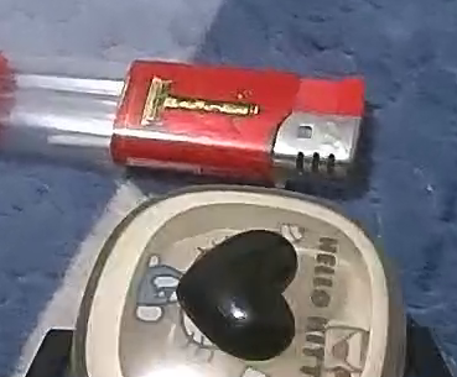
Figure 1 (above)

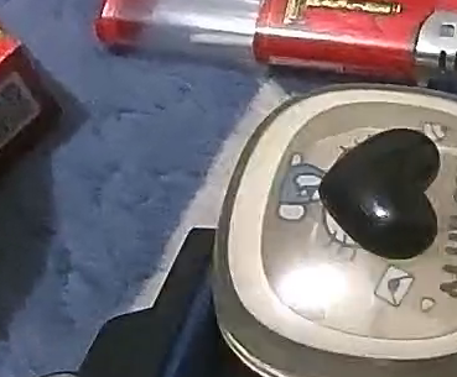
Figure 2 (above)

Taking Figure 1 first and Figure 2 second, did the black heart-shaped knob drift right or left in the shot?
right

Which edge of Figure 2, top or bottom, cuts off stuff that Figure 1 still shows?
top

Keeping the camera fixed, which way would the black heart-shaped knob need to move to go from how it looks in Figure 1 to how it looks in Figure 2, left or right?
right

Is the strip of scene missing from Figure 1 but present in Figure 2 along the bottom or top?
bottom

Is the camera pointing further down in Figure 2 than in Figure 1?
yes

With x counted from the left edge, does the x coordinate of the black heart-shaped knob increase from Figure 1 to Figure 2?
yes

